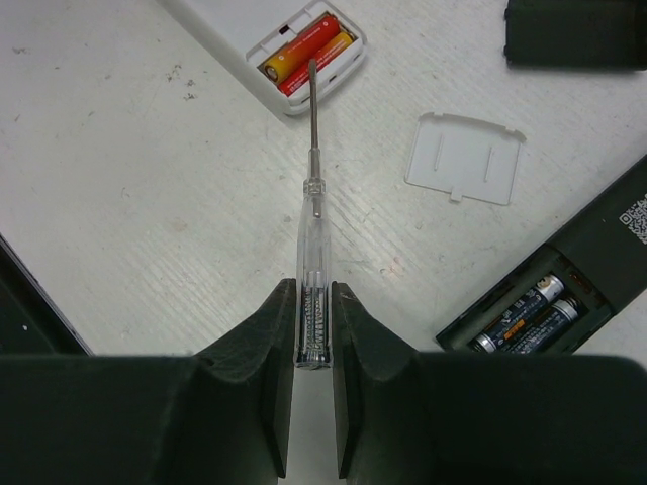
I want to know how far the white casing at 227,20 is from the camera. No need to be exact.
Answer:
Approx. 20 centimeters.
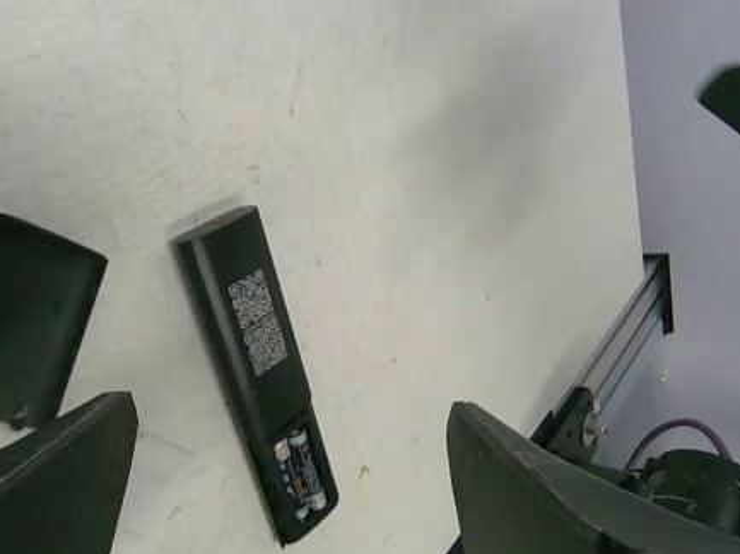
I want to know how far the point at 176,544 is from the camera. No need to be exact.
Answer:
Approx. 26 centimeters.
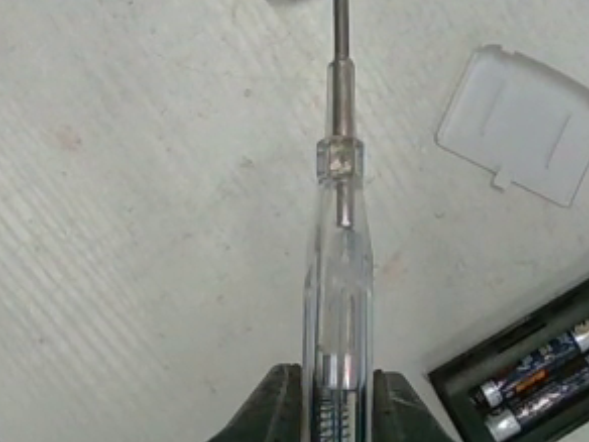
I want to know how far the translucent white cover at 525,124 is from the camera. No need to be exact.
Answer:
Approx. 24 centimeters.
